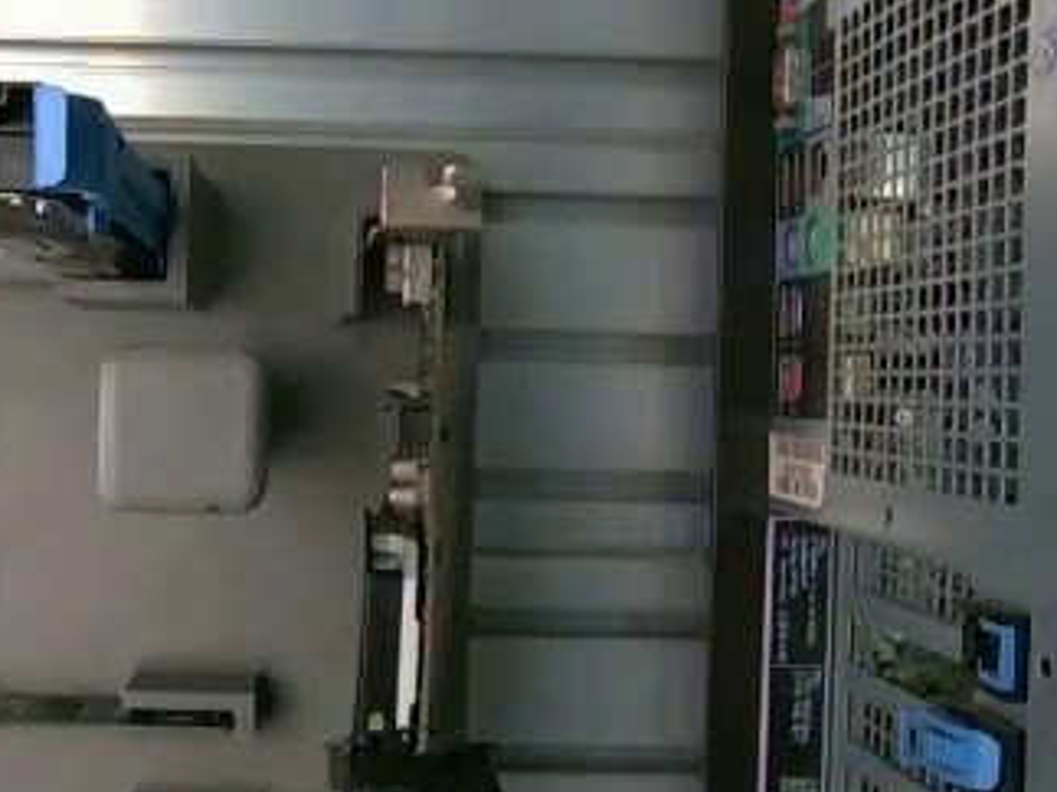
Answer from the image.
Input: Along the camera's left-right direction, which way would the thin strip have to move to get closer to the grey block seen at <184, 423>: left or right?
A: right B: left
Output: B
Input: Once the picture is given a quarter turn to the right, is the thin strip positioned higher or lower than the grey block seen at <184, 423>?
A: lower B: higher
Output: A
